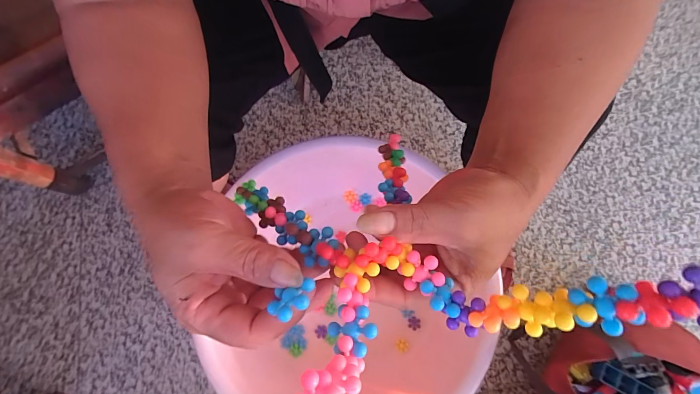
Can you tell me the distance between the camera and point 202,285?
0.593ft

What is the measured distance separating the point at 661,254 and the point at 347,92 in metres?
0.76

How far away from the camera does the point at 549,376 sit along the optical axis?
446 millimetres

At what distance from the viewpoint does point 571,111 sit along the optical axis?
225 millimetres

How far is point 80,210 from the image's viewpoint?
729 mm

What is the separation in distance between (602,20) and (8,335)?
1.07 m

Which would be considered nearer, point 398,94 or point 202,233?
point 202,233

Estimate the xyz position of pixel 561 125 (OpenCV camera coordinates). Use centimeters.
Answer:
(14.3, -4.8, 22.3)

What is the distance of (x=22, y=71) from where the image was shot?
48.2cm

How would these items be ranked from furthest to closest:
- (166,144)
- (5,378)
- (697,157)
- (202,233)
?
(697,157), (5,378), (166,144), (202,233)

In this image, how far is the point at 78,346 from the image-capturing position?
670 mm

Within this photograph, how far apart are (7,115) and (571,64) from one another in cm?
73.8

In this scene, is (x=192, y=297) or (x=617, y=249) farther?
(x=617, y=249)

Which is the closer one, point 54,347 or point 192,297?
point 192,297

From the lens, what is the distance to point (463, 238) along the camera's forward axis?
0.18 meters

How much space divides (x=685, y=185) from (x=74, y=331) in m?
1.34

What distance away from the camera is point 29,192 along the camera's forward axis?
2.440ft

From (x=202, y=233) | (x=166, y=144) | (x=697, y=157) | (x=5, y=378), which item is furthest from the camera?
(x=697, y=157)

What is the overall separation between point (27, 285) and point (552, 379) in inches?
38.92

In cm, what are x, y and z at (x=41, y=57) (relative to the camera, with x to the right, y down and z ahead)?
(-46.0, -20.7, 49.2)

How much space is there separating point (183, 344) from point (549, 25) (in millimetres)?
771

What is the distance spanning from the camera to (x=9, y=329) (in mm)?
682

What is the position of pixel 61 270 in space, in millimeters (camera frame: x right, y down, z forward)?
(-614, 156, 703)
